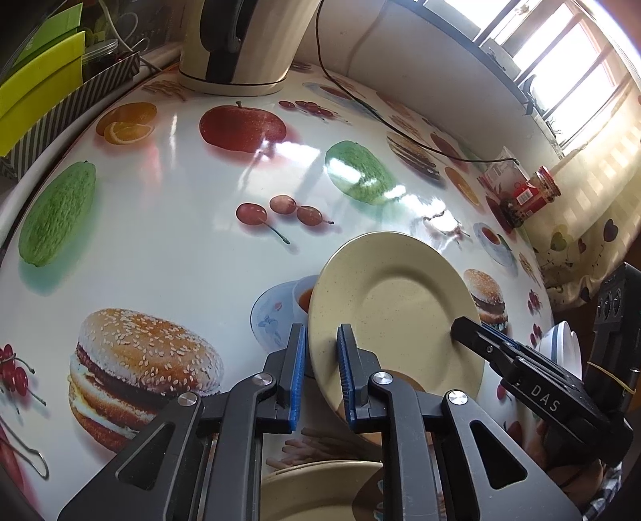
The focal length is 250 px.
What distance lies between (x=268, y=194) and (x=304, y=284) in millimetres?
70

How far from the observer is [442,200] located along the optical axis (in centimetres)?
27.0

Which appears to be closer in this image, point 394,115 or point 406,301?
point 406,301

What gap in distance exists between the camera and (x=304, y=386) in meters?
0.124

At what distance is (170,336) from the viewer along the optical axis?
0.352 feet

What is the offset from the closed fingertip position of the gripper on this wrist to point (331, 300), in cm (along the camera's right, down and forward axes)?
(0.7, -1.8, 0.1)

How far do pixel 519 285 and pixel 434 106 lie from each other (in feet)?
1.301

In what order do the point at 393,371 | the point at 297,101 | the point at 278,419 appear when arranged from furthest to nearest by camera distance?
1. the point at 297,101
2. the point at 393,371
3. the point at 278,419

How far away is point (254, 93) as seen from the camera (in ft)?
0.718

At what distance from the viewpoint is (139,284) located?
11.0cm

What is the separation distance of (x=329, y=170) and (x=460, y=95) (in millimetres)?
436

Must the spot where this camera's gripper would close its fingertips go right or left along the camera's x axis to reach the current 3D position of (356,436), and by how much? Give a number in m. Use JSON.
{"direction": "right", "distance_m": 0.023}

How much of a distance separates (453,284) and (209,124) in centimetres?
24.8

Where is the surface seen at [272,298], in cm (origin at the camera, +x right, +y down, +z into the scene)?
(-2.6, 1.7, 13.9)

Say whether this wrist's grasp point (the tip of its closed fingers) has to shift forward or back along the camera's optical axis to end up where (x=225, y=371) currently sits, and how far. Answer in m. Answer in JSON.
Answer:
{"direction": "back", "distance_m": 0.018}

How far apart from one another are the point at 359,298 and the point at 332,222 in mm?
64

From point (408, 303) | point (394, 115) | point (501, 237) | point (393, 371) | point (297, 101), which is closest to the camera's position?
point (393, 371)

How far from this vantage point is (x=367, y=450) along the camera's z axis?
118 millimetres

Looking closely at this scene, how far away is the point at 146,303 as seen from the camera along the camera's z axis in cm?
10.8

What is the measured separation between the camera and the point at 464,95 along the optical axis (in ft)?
1.175

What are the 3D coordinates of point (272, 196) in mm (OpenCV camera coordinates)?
(-33, -52, 169)

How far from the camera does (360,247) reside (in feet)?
0.503

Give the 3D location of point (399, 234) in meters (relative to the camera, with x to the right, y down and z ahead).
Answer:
(0.058, -0.025, 0.169)

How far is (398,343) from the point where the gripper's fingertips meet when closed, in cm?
5.3

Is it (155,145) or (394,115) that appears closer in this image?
(155,145)

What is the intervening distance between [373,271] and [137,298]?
143 millimetres

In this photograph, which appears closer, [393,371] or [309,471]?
[309,471]
